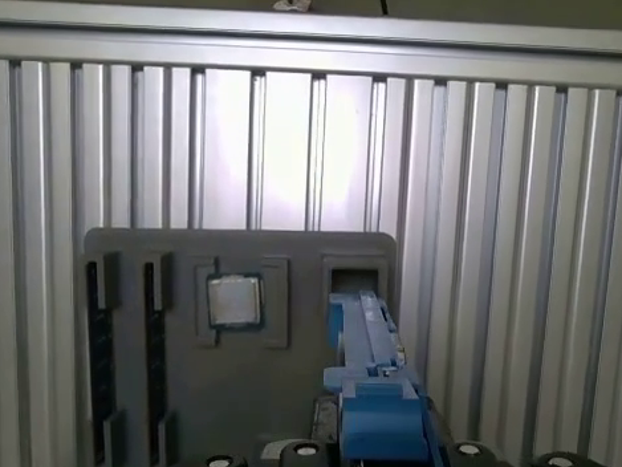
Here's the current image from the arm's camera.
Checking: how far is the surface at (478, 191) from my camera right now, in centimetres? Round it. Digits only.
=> 34
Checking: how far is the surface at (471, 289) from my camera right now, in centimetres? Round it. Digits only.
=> 35
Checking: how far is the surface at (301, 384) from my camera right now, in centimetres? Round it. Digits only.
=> 35
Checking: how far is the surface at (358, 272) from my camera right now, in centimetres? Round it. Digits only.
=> 34
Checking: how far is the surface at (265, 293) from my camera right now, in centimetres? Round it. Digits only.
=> 34
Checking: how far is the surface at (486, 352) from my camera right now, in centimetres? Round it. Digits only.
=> 35
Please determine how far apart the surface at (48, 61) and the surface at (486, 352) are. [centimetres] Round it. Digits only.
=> 35
